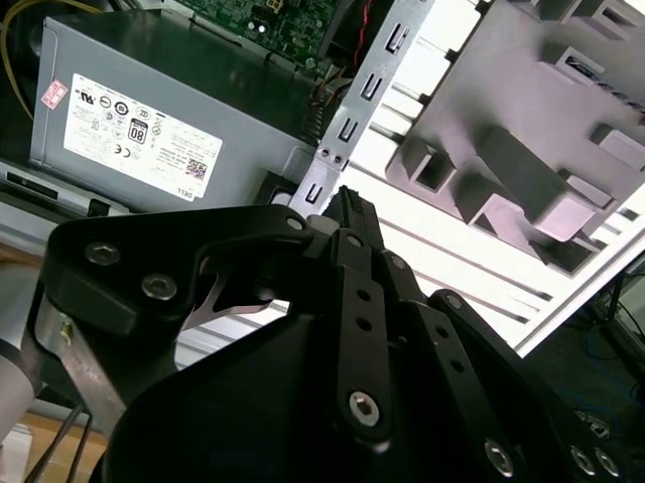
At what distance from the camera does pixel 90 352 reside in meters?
0.070

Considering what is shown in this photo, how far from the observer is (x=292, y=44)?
310 mm

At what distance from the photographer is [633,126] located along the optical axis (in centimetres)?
34.0

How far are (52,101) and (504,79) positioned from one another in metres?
0.320

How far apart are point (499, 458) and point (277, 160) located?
17.4 cm

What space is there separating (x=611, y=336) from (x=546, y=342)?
1.702ft

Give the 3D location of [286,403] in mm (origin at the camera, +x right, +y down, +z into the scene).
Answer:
(-6, 28, 67)

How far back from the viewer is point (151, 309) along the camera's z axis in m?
0.071

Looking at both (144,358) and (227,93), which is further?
(227,93)

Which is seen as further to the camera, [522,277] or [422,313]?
[522,277]

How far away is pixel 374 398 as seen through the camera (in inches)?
2.57

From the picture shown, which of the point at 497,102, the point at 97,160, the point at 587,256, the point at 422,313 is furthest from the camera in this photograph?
the point at 587,256

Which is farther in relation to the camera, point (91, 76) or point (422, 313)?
point (91, 76)

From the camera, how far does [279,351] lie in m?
0.077

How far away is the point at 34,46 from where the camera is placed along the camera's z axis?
1.064 ft

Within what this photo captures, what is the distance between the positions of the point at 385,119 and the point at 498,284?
0.231 meters

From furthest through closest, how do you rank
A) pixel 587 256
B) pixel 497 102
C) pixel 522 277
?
pixel 522 277, pixel 587 256, pixel 497 102

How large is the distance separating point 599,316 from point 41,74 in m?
1.355

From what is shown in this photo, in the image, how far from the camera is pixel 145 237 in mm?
86

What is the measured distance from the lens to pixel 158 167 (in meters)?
0.216

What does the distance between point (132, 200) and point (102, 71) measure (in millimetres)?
69

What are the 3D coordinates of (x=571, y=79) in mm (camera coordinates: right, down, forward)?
(205, -131, 323)

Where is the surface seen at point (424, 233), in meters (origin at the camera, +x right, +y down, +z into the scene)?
(0.107, -0.005, 0.415)
